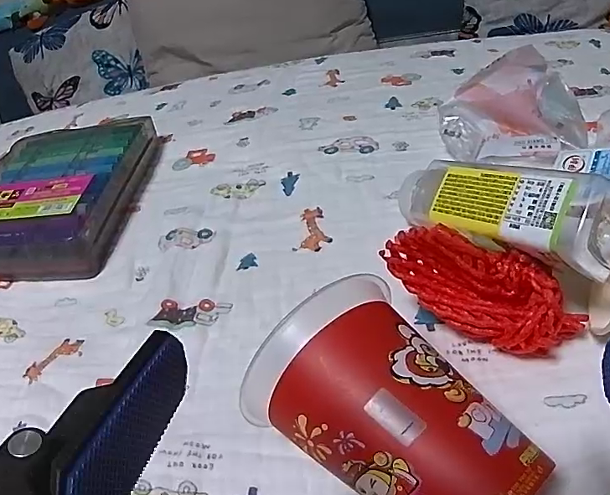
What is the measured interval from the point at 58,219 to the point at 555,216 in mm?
363

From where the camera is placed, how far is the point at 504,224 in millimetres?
247

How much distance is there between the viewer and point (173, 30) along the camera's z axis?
3.853ft

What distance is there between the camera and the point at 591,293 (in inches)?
10.26

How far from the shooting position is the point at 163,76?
3.966 feet

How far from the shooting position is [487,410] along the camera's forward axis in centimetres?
18.4

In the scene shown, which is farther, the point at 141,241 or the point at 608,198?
the point at 141,241

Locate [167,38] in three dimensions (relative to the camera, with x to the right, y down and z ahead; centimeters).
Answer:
(-35.9, -50.4, 118.3)

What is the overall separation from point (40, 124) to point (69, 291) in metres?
0.426

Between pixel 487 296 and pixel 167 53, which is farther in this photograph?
pixel 167 53

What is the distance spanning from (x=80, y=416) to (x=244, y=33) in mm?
1206

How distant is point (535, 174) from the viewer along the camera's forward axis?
24.1cm

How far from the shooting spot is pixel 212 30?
3.809ft

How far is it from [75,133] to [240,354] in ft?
1.145

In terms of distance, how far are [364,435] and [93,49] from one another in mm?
1361

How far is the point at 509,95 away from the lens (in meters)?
0.379

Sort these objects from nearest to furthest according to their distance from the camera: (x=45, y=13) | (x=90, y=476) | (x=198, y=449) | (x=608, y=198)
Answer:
(x=90, y=476), (x=608, y=198), (x=198, y=449), (x=45, y=13)

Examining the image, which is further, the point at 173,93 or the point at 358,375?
the point at 173,93

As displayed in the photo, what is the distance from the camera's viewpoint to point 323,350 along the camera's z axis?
198 millimetres

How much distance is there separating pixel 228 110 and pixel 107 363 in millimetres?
353

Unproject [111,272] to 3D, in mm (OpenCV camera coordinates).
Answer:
(-156, 23, 395)

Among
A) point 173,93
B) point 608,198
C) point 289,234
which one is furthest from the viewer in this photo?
point 173,93

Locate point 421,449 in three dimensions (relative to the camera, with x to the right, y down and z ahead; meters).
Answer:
(0.039, 0.073, 0.172)
